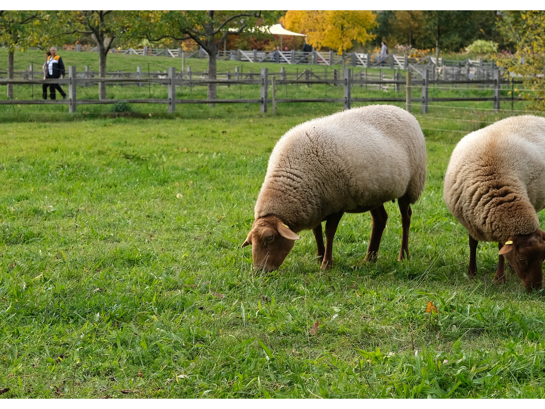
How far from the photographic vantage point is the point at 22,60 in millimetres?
30822

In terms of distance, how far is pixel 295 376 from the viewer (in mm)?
3139

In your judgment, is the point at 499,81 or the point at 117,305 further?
the point at 499,81

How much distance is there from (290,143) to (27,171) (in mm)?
4951

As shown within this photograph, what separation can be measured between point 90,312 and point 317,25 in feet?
106

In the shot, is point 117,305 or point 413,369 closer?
point 413,369

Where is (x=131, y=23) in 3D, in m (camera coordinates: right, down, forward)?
(-4.78, -6.12, 18.98)

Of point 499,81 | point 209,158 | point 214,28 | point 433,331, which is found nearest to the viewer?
point 433,331

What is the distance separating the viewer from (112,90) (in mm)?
22021

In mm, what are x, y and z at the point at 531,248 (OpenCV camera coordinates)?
(2015, 340, 4325)

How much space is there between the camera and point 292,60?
1719 inches

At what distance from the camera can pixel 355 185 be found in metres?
4.93

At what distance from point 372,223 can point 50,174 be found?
16.4 ft

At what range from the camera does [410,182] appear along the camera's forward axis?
221 inches

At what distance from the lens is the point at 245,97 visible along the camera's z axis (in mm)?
21268

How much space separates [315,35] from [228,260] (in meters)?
31.2

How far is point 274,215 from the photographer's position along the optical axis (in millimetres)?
4813

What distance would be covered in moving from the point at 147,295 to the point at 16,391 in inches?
50.6

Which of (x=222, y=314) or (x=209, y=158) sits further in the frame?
(x=209, y=158)

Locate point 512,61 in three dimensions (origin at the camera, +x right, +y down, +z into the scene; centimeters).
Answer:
(613, -364, 1420)

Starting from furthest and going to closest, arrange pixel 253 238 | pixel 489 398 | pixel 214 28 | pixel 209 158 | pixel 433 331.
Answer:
pixel 214 28, pixel 209 158, pixel 253 238, pixel 433 331, pixel 489 398

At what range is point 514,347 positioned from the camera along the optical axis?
131 inches

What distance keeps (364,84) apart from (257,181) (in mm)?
22407
